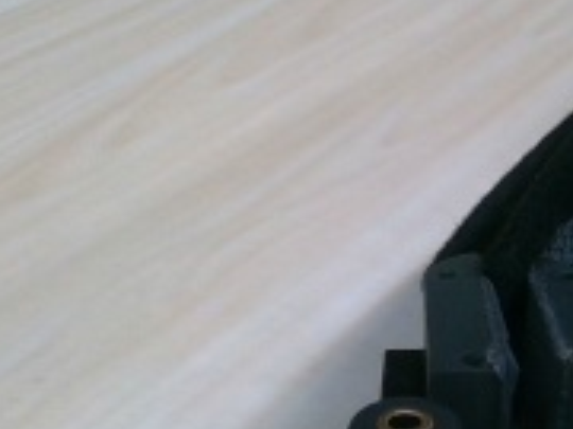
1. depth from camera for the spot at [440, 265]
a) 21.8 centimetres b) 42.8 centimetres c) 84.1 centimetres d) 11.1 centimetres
d
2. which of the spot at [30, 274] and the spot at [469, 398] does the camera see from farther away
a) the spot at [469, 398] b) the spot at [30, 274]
b
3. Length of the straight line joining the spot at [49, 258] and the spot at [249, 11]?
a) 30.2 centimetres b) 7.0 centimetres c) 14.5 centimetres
c
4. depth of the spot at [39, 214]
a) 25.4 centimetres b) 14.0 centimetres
a
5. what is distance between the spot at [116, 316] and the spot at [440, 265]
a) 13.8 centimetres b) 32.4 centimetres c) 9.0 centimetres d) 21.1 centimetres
a
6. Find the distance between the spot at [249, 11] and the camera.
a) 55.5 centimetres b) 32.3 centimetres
b
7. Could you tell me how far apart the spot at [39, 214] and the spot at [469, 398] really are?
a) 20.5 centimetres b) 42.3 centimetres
a
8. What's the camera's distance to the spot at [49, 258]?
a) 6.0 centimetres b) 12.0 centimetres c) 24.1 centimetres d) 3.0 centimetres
c
